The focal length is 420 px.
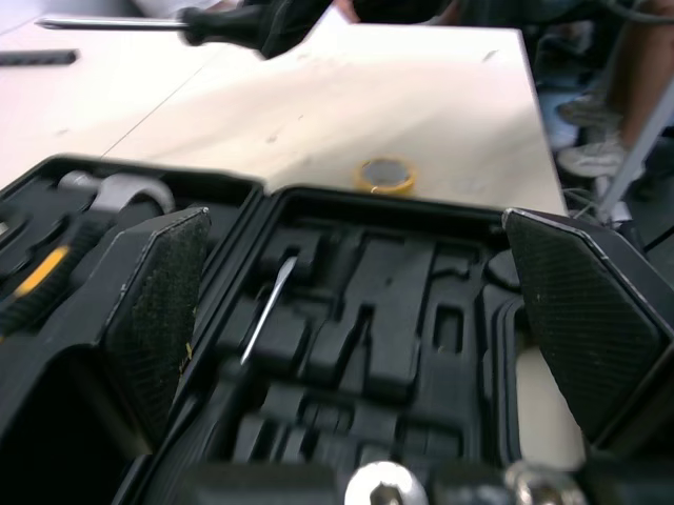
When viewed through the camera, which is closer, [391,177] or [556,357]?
[556,357]

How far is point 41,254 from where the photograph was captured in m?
0.25

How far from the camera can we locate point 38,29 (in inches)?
25.81

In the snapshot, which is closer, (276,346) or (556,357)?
(556,357)

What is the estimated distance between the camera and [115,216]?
0.877 ft

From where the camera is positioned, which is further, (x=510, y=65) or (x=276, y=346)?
(x=510, y=65)

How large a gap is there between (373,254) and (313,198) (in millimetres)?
56

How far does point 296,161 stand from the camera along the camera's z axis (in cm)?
37.4

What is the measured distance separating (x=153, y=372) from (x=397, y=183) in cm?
27.9

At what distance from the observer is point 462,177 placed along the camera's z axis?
1.119 ft

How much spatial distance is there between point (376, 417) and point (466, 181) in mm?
222

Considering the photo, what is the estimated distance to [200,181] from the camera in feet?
0.93

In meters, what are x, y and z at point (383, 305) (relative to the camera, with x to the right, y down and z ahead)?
(0.025, 0.029, 0.219)

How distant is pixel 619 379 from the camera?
0.06 m

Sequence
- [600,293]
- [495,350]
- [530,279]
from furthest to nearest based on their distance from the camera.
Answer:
[495,350], [530,279], [600,293]

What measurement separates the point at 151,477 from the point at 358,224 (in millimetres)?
178

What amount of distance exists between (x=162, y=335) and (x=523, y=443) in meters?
0.16

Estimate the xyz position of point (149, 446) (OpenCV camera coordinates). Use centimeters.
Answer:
(-3.1, 3.3, 6.8)

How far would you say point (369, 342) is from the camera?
8.09 inches

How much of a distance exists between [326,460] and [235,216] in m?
0.16

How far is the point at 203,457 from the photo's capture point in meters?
0.16

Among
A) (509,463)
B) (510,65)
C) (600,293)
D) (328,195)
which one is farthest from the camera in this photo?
(510,65)

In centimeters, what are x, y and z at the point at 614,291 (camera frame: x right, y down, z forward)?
(4.3, 0.6, 6.3)
